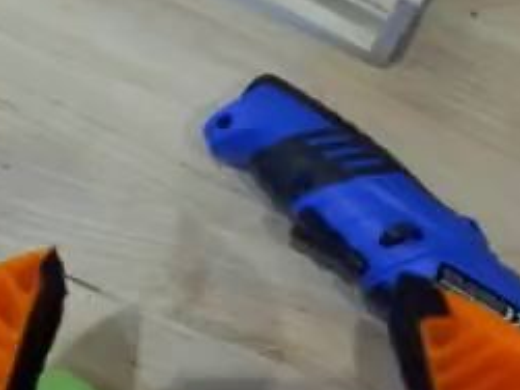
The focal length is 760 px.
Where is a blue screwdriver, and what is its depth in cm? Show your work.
Pixel: (371, 191)
Opposite edges: (362, 291), (437, 200)
Size in pixels = √((437 - 362)² + (291 - 200)²) = 118 px
True size ≈ 4.7 cm
Depth = focal length × true size / size in pixels = 760 × 4.7 / 118 = 30.3 cm
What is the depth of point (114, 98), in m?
0.341
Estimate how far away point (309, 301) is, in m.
0.324
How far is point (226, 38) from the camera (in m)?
0.353
